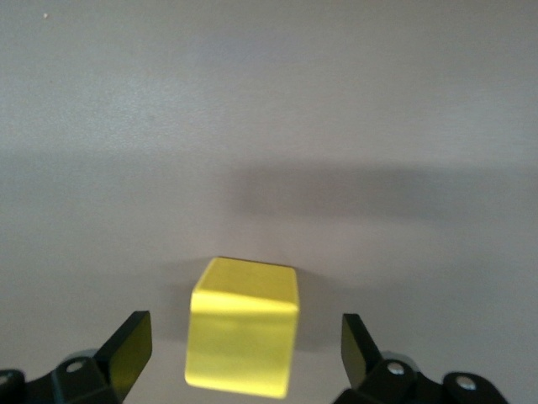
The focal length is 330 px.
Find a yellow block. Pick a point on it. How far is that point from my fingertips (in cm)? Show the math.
Where the fingertips would meet: pixel (249, 321), depth ≈ 16.4 cm
Yellow block: pixel (245, 339), depth ≈ 15.0 cm
Ahead = object depth - fingertip depth = 15.0 - 16.4 = -1.4 cm
Right of the fingertips ≈ -0.1 cm
Down from the fingertips ≈ 0.3 cm
Total distance = √(ahead² + right² + down²) = √((-1.4)² + (-0.1)² + 0.3²) = 1.4 cm
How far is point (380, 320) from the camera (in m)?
0.197
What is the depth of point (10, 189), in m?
0.190
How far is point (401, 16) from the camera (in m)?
0.169
